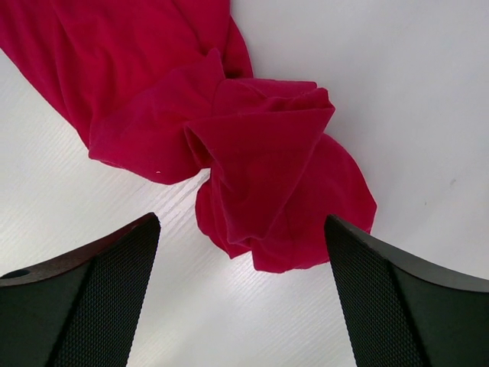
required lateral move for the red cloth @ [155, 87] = left
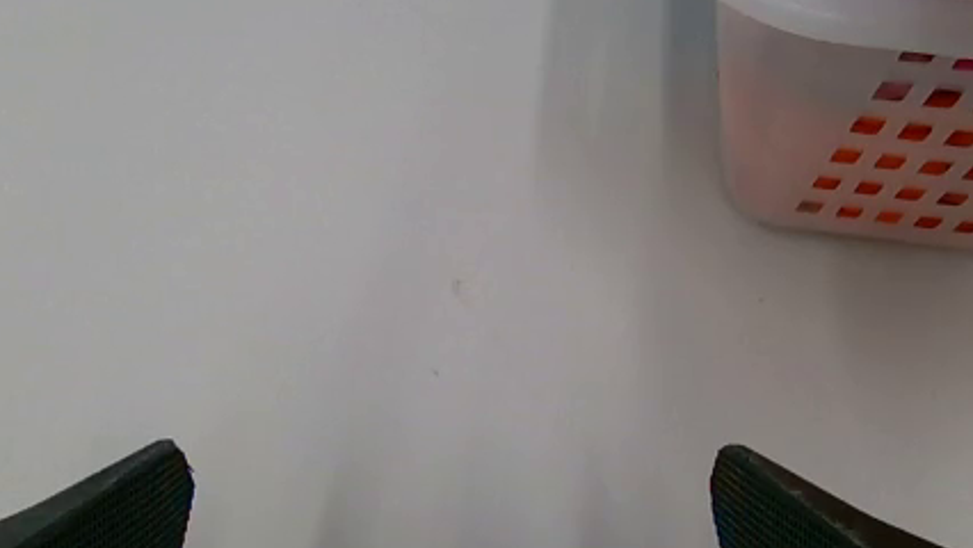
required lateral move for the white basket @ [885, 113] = right
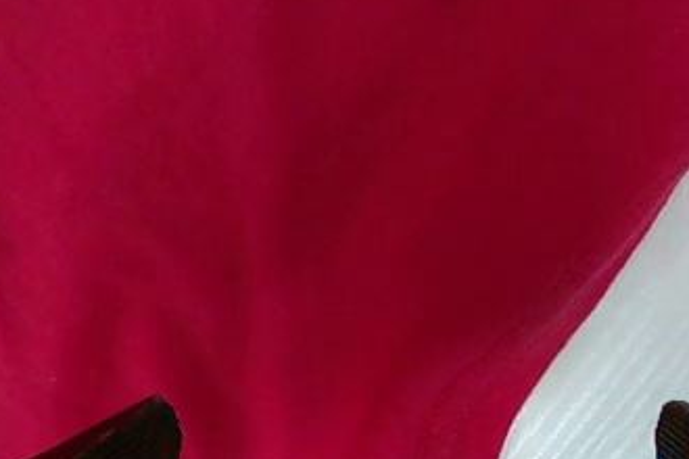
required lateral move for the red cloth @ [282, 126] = left
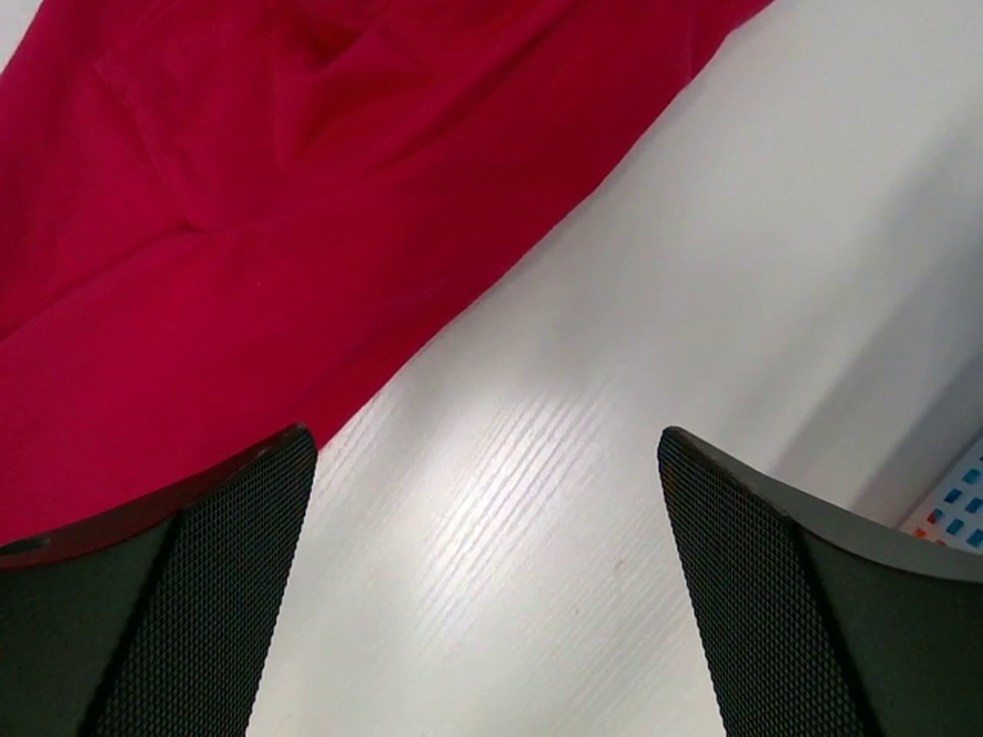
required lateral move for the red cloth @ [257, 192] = left
